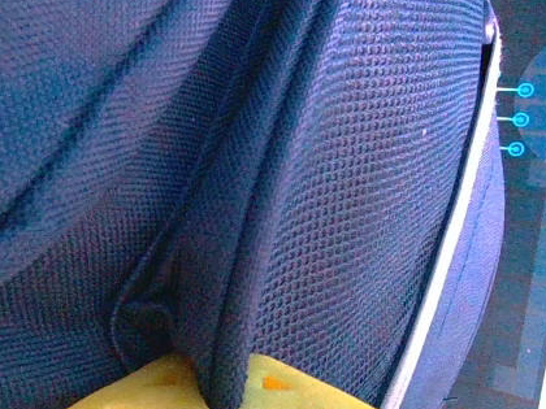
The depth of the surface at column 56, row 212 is 7 cm.
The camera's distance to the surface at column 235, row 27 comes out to 8 cm.
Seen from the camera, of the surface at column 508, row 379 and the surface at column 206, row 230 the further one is the surface at column 508, row 379.
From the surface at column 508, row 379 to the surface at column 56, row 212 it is 73 cm.
